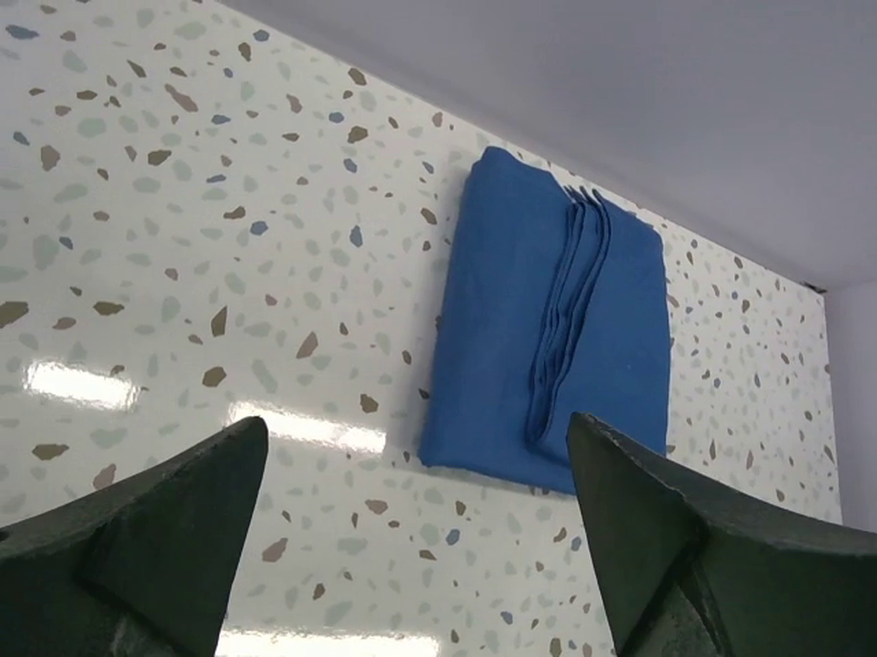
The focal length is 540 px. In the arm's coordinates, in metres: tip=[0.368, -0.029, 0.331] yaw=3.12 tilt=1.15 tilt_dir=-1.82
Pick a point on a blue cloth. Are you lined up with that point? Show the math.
Blue cloth: at (555, 331)
Spot straight below the gripper: (251, 452)
Offset right in the picture ≈ 0.255 m
Offset up in the picture ≈ 0.115 m
Picture right, in the arm's axes = (cos(yaw), sin(yaw)) = (cos(3.12), sin(3.12)) = (-1.000, 0.022)
Picture up, in the arm's axes = (-sin(yaw), cos(yaw)) = (-0.022, -1.000)
Move = offset right × picture right + offset up × picture up = 0.255 × (-1.000, 0.022) + 0.115 × (-0.022, -1.000) = (-0.258, -0.109) m
Target = tip + move = (0.368, -0.029) + (-0.258, -0.109) = (0.110, -0.138) m
Length of the move = √((-0.258)² + (-0.109)²) = 0.280 m
Lined up (within 0.02 m)? 0.280 ≥ 0.02, so no
